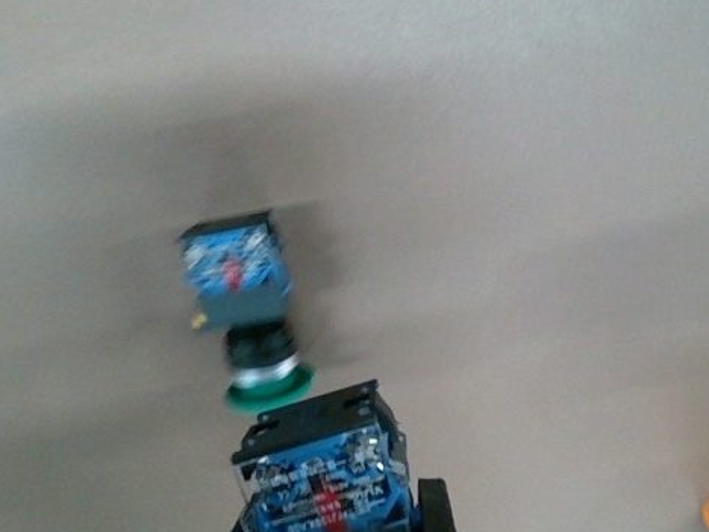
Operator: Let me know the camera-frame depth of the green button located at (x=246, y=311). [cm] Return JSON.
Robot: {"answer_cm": 23.3}
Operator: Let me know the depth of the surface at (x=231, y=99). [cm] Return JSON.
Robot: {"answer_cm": 23.4}
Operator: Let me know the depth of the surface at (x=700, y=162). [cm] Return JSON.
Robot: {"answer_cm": 23.7}
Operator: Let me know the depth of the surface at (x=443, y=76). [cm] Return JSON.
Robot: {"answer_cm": 22.9}
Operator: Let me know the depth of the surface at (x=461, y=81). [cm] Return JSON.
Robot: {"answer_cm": 22.9}
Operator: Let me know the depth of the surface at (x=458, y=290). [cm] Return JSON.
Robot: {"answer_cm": 25.8}
